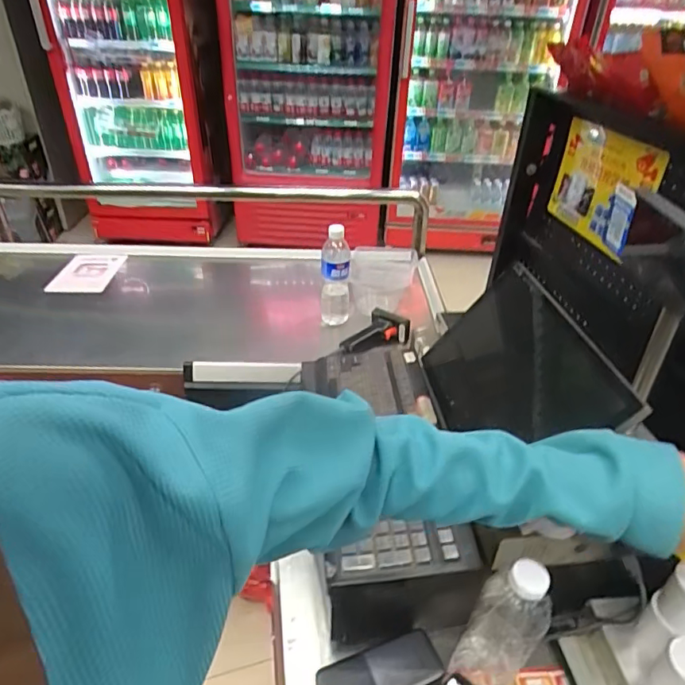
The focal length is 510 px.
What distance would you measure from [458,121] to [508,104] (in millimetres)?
251

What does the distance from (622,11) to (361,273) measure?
1905mm

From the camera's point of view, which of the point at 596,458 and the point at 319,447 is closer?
the point at 319,447

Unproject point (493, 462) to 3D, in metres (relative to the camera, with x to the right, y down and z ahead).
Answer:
(0.116, 0.092, 0.391)

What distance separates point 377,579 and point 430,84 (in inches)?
96.65

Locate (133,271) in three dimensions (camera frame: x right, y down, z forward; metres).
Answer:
(-1.079, -0.368, 2.636)

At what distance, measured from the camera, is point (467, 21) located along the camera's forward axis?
2.113m

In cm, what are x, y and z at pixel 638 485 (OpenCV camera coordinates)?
(22.3, 10.7, 38.3)

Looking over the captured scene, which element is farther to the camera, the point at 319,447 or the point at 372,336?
the point at 372,336

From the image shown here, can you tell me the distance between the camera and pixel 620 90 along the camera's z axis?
2.911 ft

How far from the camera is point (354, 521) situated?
372mm

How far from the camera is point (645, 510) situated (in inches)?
14.95

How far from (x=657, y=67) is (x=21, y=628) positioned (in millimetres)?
936

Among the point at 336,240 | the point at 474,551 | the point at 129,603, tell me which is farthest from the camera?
the point at 336,240

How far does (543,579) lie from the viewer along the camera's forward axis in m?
0.436

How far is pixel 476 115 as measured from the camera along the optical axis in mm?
2591

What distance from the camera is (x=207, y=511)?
240mm

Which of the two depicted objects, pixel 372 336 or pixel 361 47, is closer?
pixel 372 336

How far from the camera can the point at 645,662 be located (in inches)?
20.80

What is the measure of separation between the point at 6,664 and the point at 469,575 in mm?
442

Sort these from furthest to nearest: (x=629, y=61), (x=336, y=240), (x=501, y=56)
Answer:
1. (x=501, y=56)
2. (x=336, y=240)
3. (x=629, y=61)

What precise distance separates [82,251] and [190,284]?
940 mm

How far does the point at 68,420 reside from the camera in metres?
0.201
